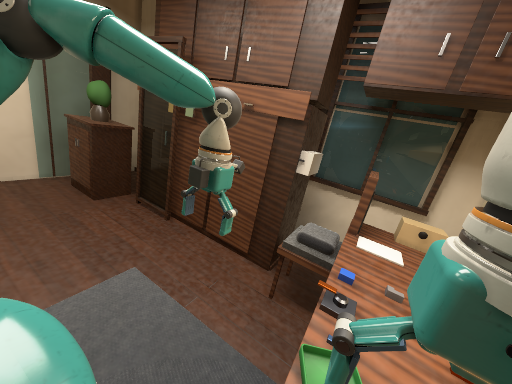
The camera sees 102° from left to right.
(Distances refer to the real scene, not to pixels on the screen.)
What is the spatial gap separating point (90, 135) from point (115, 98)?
1.314m

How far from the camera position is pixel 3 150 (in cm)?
249.0

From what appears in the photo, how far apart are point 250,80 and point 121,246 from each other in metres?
1.891

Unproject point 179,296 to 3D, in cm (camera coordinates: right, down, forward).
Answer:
(-55.8, 76.2, 151.9)

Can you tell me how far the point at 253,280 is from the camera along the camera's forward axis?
6.008 ft

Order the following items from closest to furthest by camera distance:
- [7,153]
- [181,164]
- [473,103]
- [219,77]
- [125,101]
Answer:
[473,103] → [219,77] → [181,164] → [7,153] → [125,101]

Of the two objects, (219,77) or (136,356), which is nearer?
(136,356)

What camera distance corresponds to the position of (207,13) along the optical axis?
76.75 inches

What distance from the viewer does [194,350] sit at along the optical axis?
117.9 cm

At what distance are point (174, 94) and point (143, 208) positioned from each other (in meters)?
2.682

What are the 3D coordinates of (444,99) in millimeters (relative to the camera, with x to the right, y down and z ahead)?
(1283, -629, 1418)

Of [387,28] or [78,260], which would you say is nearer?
[387,28]

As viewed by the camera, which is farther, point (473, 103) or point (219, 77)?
point (219, 77)

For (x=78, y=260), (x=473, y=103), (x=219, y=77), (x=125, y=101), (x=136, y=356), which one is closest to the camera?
(x=136, y=356)

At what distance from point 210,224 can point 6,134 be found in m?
2.685

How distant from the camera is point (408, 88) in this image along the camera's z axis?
1.386m

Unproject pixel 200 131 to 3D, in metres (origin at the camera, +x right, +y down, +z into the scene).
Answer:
(-0.558, -0.608, 2.096)

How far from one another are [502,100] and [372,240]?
1.099 meters

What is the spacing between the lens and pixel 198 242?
219.8 centimetres

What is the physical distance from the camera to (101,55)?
297 mm

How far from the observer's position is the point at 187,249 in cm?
205.0

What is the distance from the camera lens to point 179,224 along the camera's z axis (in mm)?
2460

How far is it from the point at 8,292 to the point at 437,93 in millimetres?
2967
